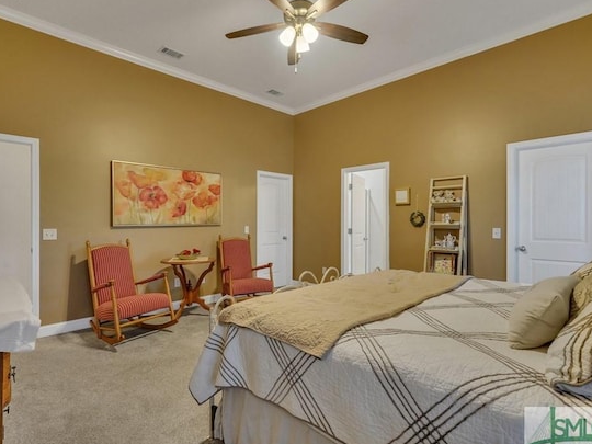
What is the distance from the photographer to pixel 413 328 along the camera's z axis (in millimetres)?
1407

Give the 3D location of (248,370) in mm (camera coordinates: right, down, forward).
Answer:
(-225, 693, 1495)

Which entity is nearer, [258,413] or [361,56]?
[258,413]

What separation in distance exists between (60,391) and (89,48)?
352 centimetres

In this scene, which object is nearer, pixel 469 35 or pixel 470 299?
pixel 470 299

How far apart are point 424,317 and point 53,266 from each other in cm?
368

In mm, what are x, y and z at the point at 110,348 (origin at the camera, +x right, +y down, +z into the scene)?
(-1794, 1216, 3034)

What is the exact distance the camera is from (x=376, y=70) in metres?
4.40

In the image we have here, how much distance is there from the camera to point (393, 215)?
462cm

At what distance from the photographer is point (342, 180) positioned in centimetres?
519

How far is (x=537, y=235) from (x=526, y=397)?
10.8ft

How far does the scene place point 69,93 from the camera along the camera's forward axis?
3.44 m

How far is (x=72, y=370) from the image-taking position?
2.58m

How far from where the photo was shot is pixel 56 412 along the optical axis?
2.01 metres

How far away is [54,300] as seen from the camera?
11.0 feet

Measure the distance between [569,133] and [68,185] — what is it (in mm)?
5255

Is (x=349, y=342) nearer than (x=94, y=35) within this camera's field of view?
Yes

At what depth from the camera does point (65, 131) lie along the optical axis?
11.2ft

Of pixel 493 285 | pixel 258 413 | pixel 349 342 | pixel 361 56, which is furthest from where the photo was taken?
pixel 361 56

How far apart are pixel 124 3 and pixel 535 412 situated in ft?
13.1

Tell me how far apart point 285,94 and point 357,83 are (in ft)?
3.81

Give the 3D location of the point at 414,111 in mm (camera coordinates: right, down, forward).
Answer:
(1604, -1498, 4374)

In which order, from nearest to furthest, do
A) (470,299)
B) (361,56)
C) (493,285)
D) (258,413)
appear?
(258,413), (470,299), (493,285), (361,56)
